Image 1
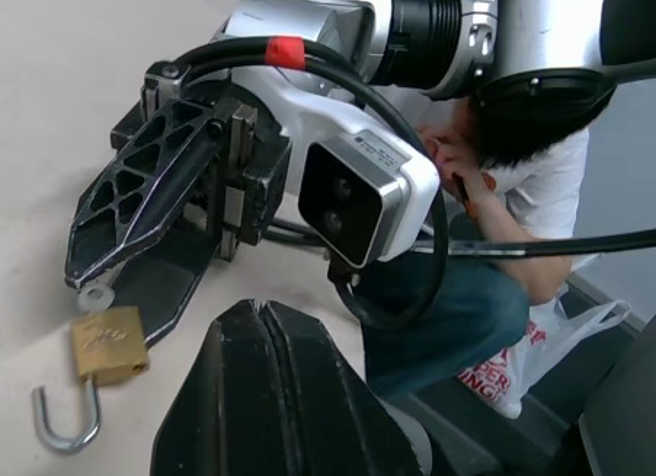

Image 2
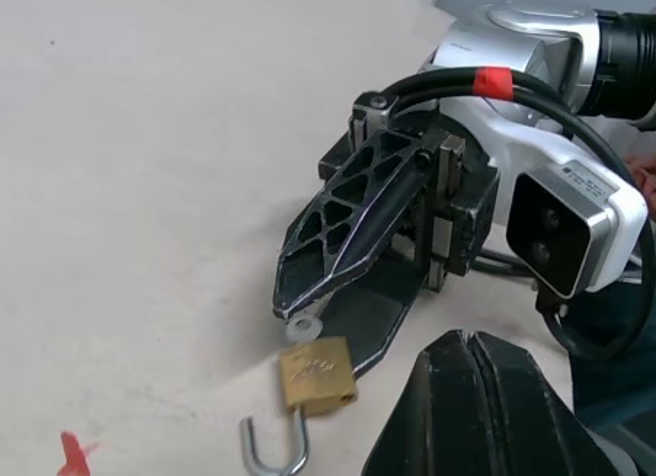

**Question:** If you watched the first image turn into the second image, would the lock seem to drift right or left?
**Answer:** right

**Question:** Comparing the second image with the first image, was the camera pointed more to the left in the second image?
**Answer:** yes

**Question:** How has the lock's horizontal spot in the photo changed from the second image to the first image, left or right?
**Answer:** left

